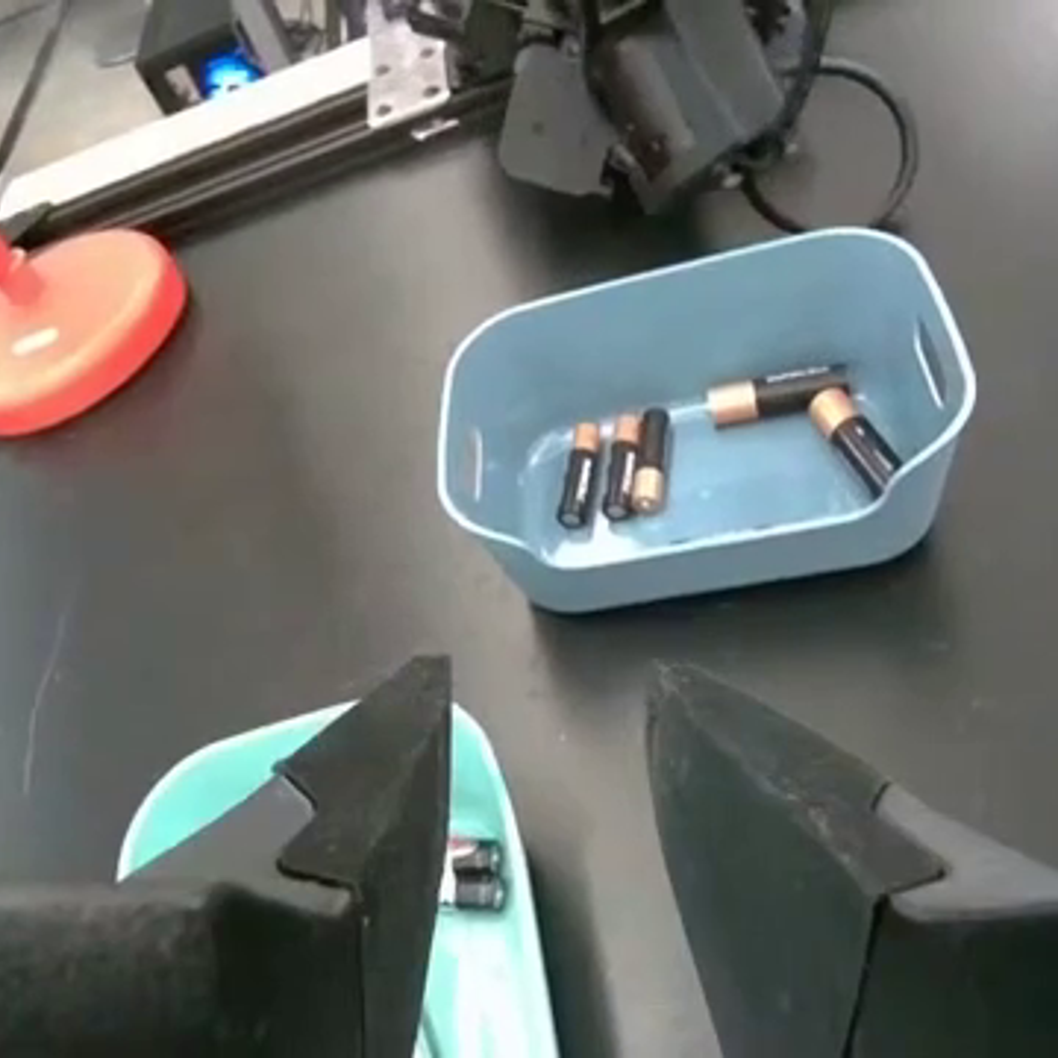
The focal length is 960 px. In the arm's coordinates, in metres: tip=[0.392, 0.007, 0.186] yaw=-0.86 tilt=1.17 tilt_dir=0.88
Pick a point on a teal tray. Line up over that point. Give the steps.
Teal tray: at (489, 985)
Where the gripper would land: below the picture
Error right in the picture ≈ -0.069 m
Error up in the picture ≈ 0.033 m
Picture right, in the arm's axes = (cos(yaw), sin(yaw)) = (cos(-0.86), sin(-0.86)) = (0.652, -0.758)
Picture up, in the arm's axes = (-sin(yaw), cos(yaw)) = (0.758, 0.652)
Move = error right * picture right + error up * picture up = -0.069 * (0.652, -0.758) + 0.033 * (0.758, 0.652) = (-0.020, 0.074) m
Goal = tip + move = (0.392, 0.007) + (-0.020, 0.074) = (0.372, 0.081) m
Length of the move = sqrt((-0.020)^2 + 0.074^2) = 0.077 m
Lined up to begin with (within 0.02 m)? 0.077 >= 0.02, so no
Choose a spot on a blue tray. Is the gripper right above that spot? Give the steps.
Blue tray: at (815, 298)
Where the gripper would land: below the picture
Error right in the picture ≈ 0.069 m
Error up in the picture ≈ 0.211 m
Picture right, in the arm's axes = (cos(yaw), sin(yaw)) = (cos(-0.86), sin(-0.86)) = (0.652, -0.758)
Picture up, in the arm's axes = (-sin(yaw), cos(yaw)) = (0.758, 0.652)
Move = error right * picture right + error up * picture up = 0.069 * (0.652, -0.758) + 0.211 * (0.758, 0.652) = (0.205, 0.085) m
Goal = tip + move = (0.392, 0.007) + (0.205, 0.085) = (0.597, 0.092) m
Length of the move = sqrt(0.205^2 + 0.085^2) = 0.222 m
Lined up (within 0.02 m)? 0.222 >= 0.02, so no
